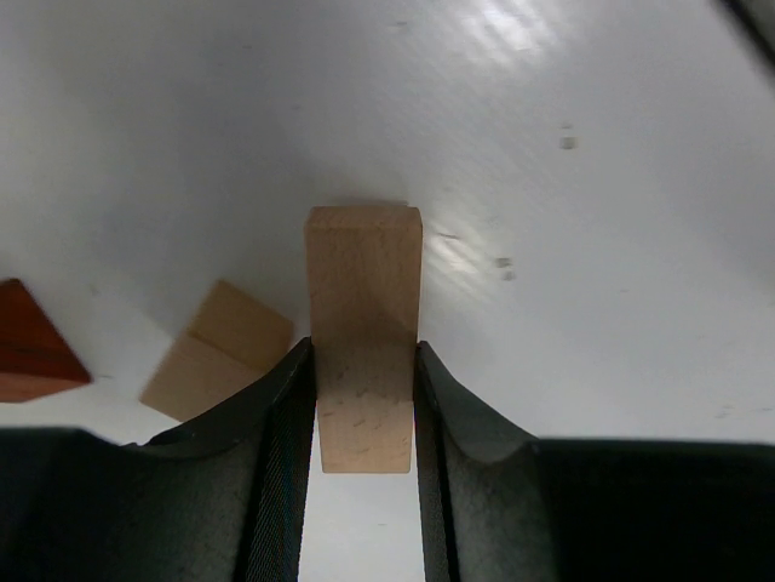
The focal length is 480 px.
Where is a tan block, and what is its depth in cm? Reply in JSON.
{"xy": [363, 279], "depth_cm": 12.7}
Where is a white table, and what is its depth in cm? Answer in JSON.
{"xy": [581, 243], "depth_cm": 14.5}
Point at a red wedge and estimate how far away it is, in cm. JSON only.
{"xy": [30, 346], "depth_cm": 14.1}
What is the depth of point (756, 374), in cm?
17.8
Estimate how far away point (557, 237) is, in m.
0.144
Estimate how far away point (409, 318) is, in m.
0.133
